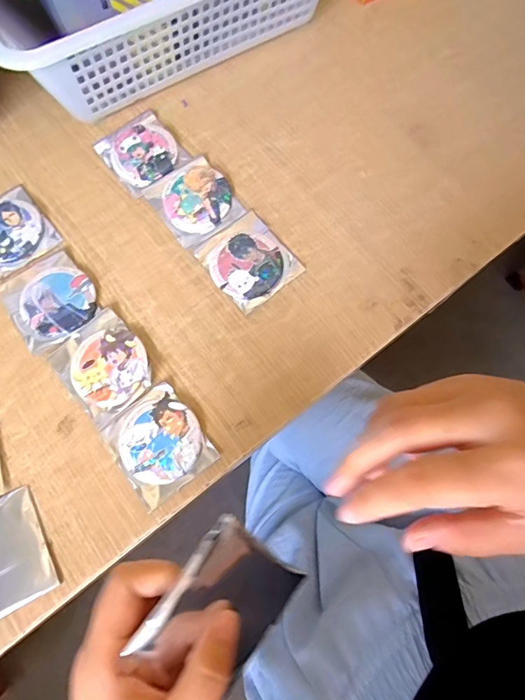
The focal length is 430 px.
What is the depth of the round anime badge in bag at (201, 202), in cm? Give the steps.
Endpoints: (164, 223), (228, 180)
Real size ≈ 7.2 cm
Size in pixels = √((228 − 164)² + (223 − 180)²) = 77 px
Depth = focal length × real size ÷ size in pixels = 430 × 7.2 ÷ 77 = 40.2 cm
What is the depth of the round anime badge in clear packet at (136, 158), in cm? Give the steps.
Endpoints: (113, 173), (170, 132)
Real size ≈ 6.9 cm
Size in pixels = √((170 − 113)² + (173 − 132)²) = 70 px
Depth = focal length × real size ÷ size in pixels = 430 × 6.9 ÷ 70 = 42.4 cm
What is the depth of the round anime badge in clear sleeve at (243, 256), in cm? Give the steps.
Endpoints: (222, 230), (272, 296)
Real size ≈ 7.4 cm
Size in pixels = √((272 − 222)² + (296 − 230)²) = 83 px
Depth = focal length × real size ÷ size in pixels = 430 × 7.4 ÷ 83 = 38.3 cm
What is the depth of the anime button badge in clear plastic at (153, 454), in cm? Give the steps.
Endpoints: (128, 408), (187, 483)
Real size ≈ 7.5 cm
Size in pixels = √((187 − 128)² + (483 − 408)²) = 95 px
Depth = focal length × real size ÷ size in pixels = 430 × 7.5 ÷ 95 = 33.9 cm
